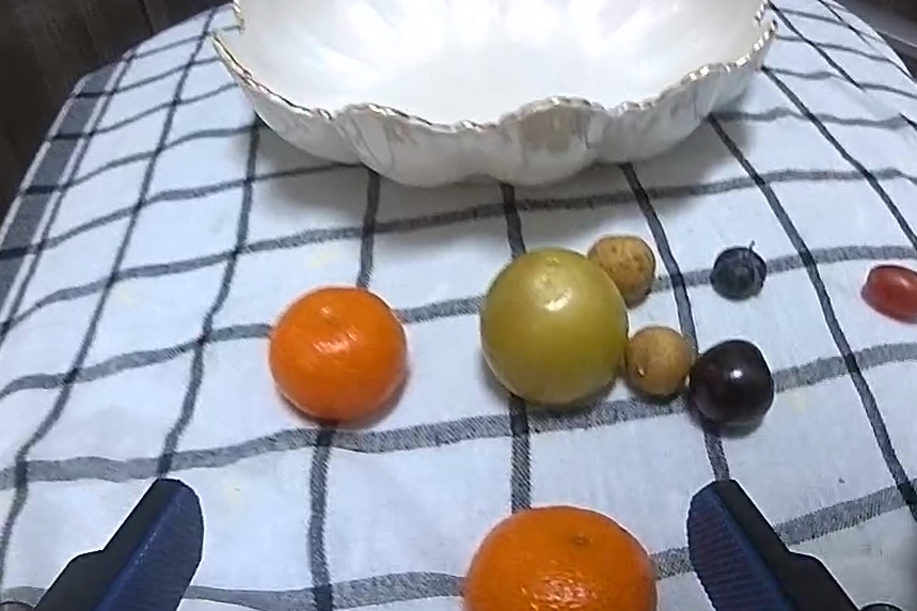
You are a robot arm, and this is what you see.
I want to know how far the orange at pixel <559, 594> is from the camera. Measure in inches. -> about 5.3 inches
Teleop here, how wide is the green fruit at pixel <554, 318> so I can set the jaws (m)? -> about 0.045 meters
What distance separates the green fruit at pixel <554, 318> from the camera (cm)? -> about 18.9 centimeters
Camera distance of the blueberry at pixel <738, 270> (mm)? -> about 226 millimeters
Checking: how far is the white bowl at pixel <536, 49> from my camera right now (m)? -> about 0.369 meters
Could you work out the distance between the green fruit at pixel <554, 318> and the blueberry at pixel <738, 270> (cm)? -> about 8.7 centimeters
